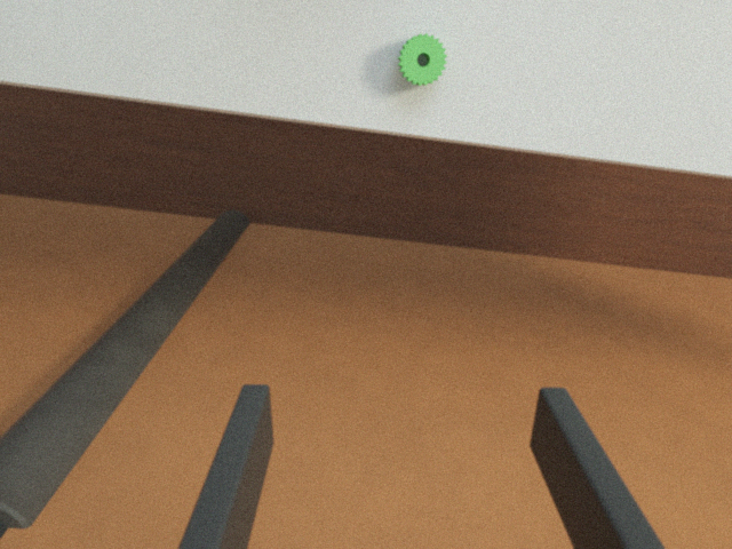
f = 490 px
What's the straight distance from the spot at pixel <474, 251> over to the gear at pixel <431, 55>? roughly 1045 millimetres
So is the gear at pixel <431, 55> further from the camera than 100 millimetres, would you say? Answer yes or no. Yes
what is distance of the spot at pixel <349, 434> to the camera Somewhere near 562 millimetres.
